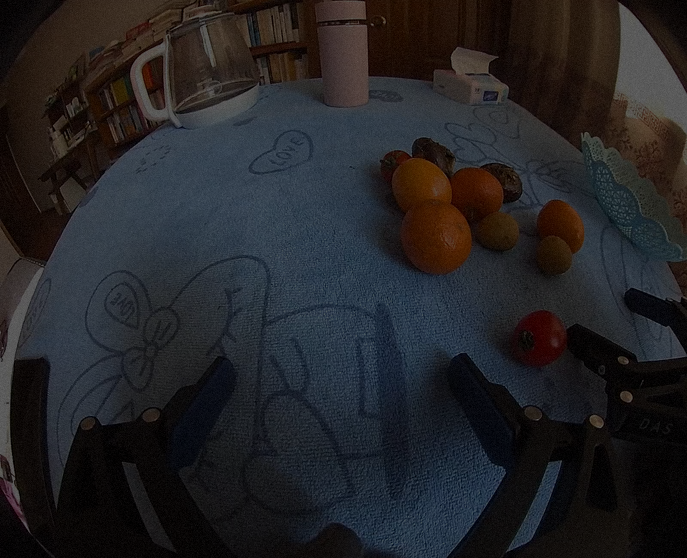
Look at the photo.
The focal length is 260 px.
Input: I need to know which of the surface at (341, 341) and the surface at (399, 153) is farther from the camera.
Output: The surface at (399, 153)
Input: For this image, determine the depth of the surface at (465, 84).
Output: 30.1 cm
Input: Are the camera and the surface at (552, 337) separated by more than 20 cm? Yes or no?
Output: No
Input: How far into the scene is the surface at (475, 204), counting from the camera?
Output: 14.5 cm
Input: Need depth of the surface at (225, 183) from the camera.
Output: 19.8 cm
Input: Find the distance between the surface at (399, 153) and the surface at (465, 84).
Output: 31.0 cm
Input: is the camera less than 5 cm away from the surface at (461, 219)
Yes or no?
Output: No
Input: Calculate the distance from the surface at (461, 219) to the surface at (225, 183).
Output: 18.4 cm
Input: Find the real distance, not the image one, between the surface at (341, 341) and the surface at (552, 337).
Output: 9.9 cm
